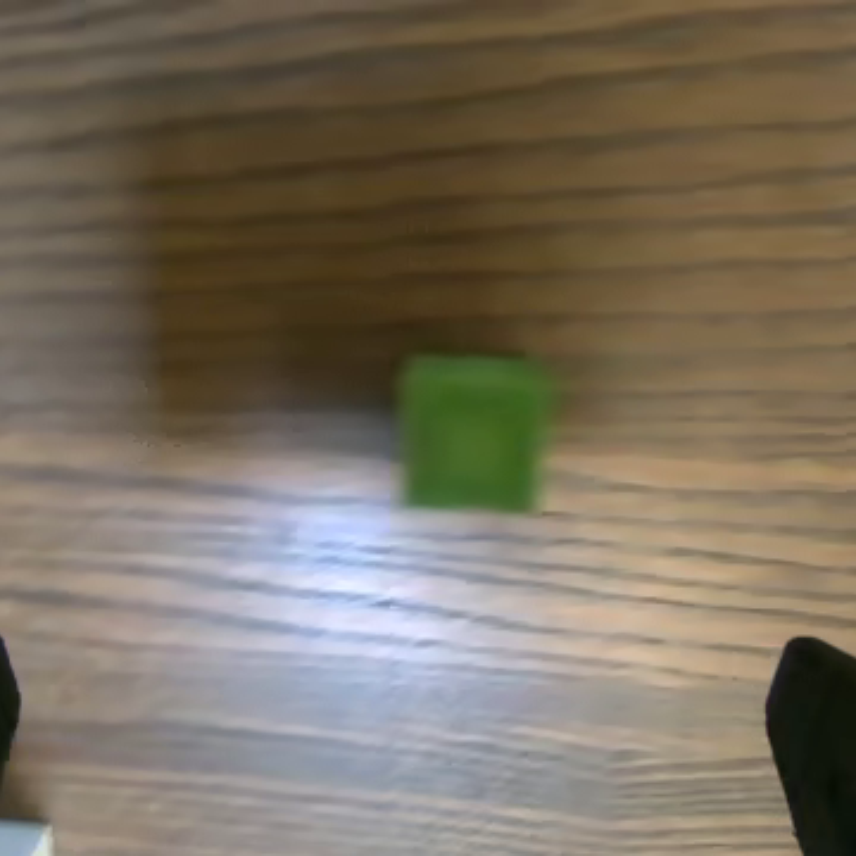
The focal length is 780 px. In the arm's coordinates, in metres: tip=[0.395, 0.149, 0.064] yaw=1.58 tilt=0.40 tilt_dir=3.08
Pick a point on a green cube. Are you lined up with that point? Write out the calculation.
Green cube: pixel (474, 433)
Spot straight below the gripper: (408, 495)
Offset right in the image ≈ 0.013 m
Offset up in the image ≈ 0.019 m
Image right, in the arm's axes = (cos(yaw), sin(yaw)) = (cos(1.58), sin(1.58)) = (-0.009, 1.000)
Image up, in the arm's axes = (-sin(yaw), cos(yaw)) = (-1.000, -0.009)
Move = offset right * image right + offset up * image up = 0.013 * (-0.009, 1.000) + 0.019 * (-1.000, -0.009) = (-0.019, 0.013) m
New position = tip + move = (0.395, 0.149) + (-0.019, 0.013) = (0.376, 0.162) m
Distance to move = sqrt((-0.019)^2 + 0.013^2) = 0.023 m
Lined up (within 0.02 m)? 0.023 >= 0.02, so no
